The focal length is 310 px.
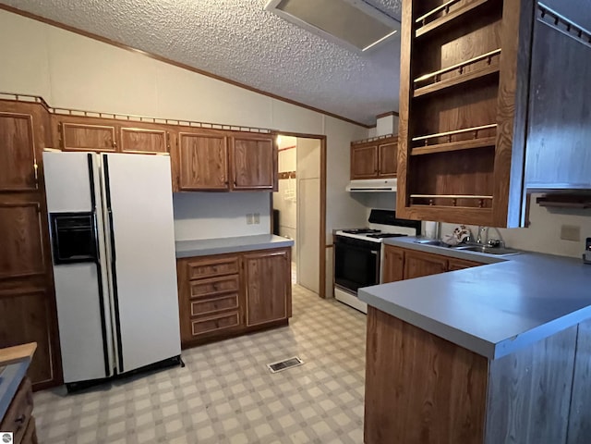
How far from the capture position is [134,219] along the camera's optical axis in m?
2.36

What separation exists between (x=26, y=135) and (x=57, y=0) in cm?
103

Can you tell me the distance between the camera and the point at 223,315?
3.03m

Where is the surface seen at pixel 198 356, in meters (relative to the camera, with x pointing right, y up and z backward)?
(-0.88, -1.22, -2.78)

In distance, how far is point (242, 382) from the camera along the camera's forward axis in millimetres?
2387

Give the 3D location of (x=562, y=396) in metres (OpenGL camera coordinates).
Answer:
(1.21, -0.79, -1.39)

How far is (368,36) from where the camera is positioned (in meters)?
2.15

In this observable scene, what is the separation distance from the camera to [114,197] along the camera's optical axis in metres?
2.27

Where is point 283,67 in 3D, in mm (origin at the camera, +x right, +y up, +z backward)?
(-104, 1398, -2781)

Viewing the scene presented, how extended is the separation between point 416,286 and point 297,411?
1.22 meters

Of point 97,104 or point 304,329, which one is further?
point 304,329

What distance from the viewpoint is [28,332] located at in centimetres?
225

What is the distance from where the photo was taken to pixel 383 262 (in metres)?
3.34

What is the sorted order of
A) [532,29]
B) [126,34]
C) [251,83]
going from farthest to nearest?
1. [251,83]
2. [126,34]
3. [532,29]

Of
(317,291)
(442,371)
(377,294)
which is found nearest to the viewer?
(442,371)

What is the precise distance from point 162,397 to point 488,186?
244cm

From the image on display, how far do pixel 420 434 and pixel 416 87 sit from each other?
1.46m

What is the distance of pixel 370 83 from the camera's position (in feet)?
9.62

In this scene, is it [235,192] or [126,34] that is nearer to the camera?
[126,34]

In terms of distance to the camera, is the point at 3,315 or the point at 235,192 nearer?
the point at 3,315

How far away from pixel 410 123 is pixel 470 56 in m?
0.28

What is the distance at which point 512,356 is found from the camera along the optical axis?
1134 mm

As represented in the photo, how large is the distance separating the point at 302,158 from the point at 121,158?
260 cm
